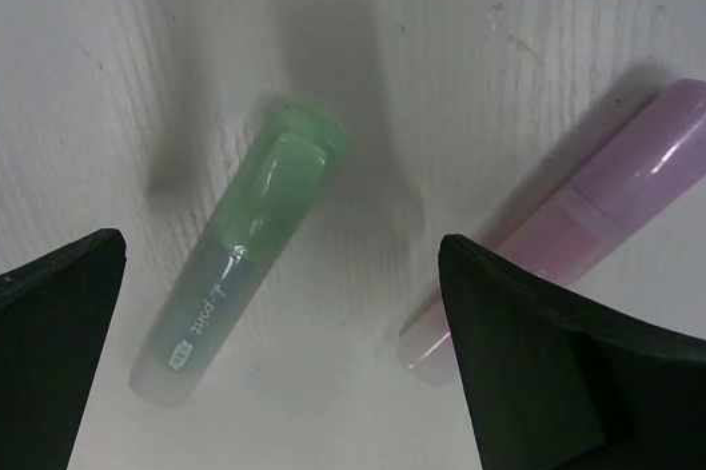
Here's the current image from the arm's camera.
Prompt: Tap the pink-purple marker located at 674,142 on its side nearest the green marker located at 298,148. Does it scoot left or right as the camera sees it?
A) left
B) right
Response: B

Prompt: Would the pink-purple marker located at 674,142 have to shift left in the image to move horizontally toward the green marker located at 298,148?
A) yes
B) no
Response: A

